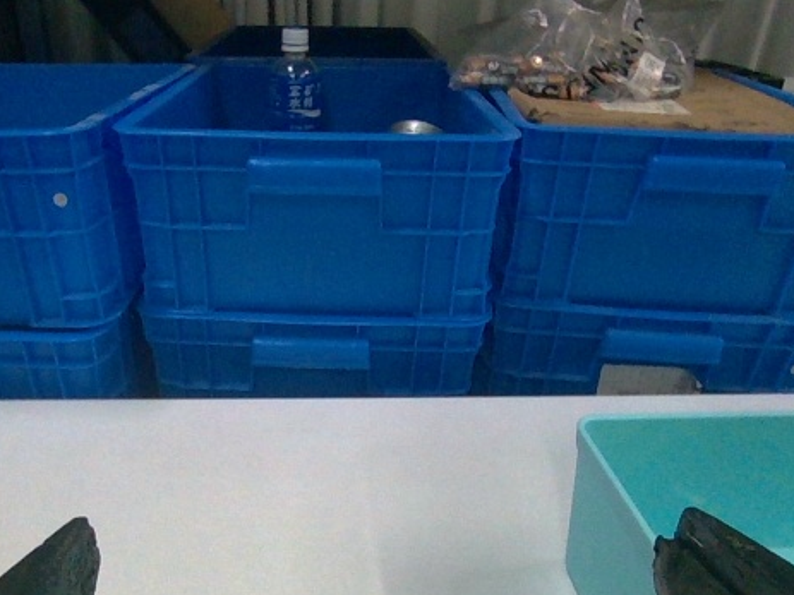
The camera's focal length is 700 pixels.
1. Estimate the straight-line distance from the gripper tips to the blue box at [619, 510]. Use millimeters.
roughly 269 millimeters
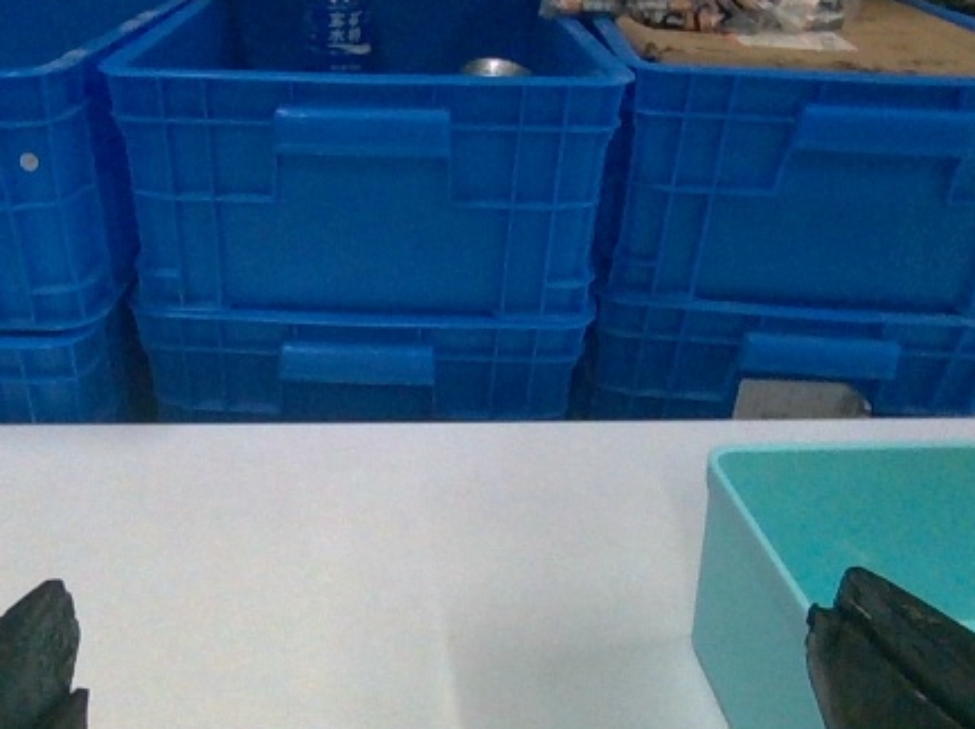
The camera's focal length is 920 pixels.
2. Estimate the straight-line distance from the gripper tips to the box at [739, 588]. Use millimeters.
roughly 293 millimeters
